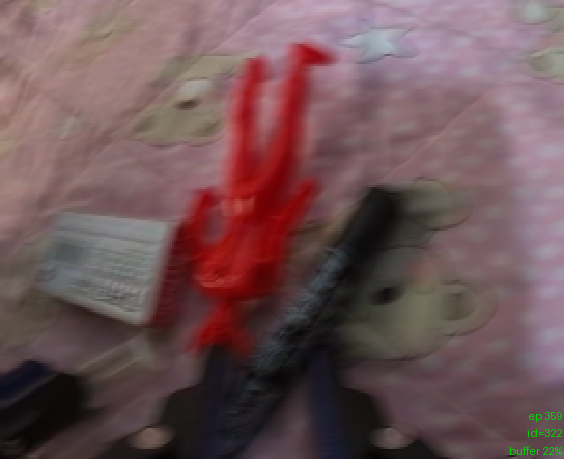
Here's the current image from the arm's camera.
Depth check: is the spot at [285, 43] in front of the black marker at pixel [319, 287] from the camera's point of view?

No

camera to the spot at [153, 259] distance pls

14.1 centimeters

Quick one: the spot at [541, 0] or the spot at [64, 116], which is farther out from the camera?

The spot at [64, 116]

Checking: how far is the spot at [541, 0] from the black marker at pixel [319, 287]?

16.1 centimeters

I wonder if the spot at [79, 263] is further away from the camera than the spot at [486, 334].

Yes

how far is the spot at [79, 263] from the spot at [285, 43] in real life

13.0 centimeters

